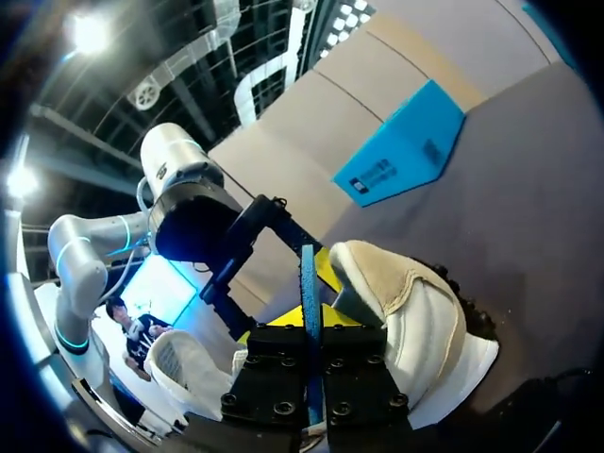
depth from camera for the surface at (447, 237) I'd estimate 0.20 m.
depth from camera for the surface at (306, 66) I'd estimate 4.35 m.
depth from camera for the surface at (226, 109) I'd estimate 4.37 m.
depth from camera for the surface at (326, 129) I'd estimate 1.73 m.
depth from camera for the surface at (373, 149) I'd estimate 0.38 m.
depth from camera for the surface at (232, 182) I'd estimate 1.52 m.
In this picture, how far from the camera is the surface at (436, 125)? I'd estimate 0.32 m.
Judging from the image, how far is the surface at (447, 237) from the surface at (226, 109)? Estimated: 6.03 m.
